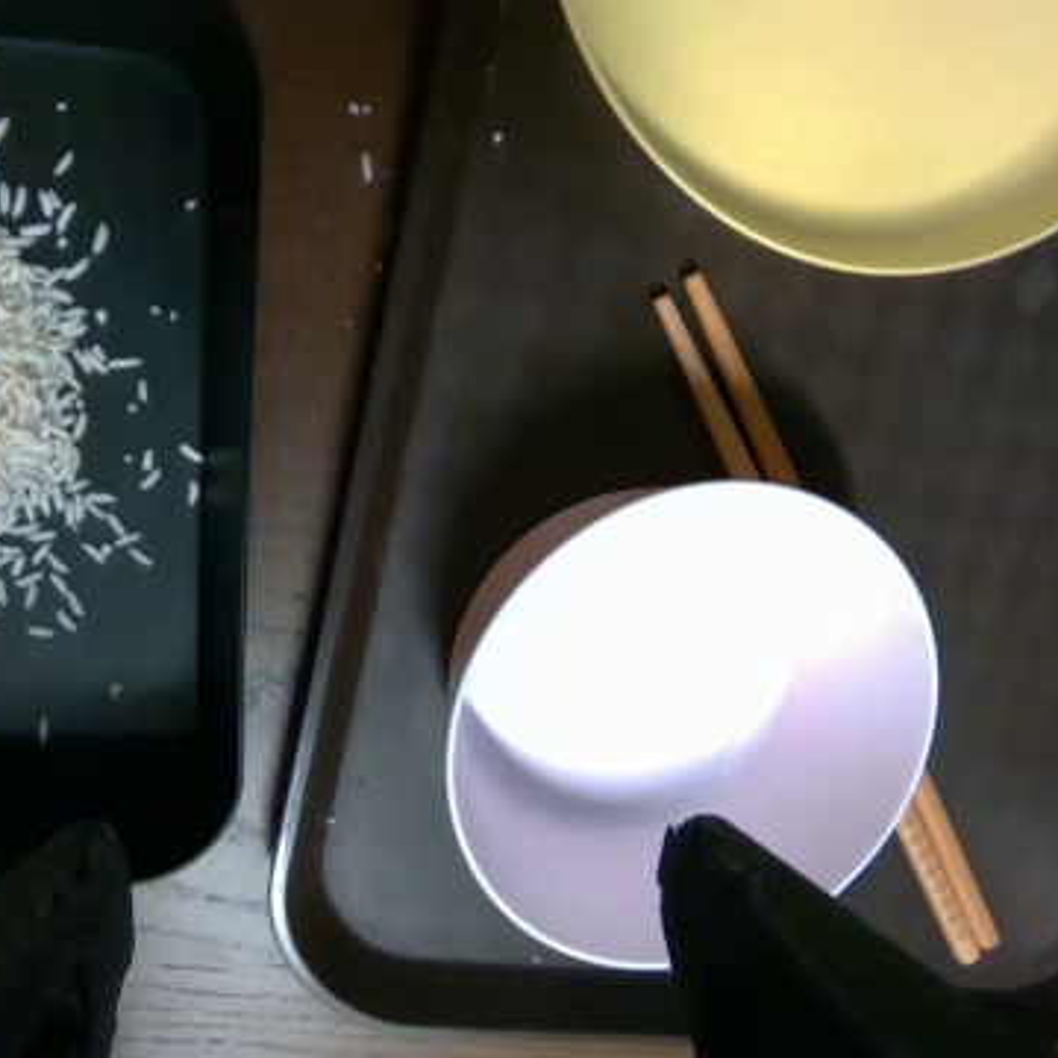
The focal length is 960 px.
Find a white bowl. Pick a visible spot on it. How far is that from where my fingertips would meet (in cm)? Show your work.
Where the fingertips would meet: at (379, 868), depth ≈ 9.5 cm
White bowl: at (692, 677), depth ≈ 26.2 cm
Forward = object depth - fingertip depth = 26.2 - 9.5 = 16.7 cm
Right of the fingertips ≈ 8.4 cm
Down from the fingertips ≈ 0.7 cm
Straight-line distance = √(forward² + right² + down²) = √(16.7² + 8.4² + 0.7²) = 18.7 cm
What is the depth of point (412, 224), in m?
0.22
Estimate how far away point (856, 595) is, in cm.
22.8
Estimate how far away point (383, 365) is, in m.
0.23
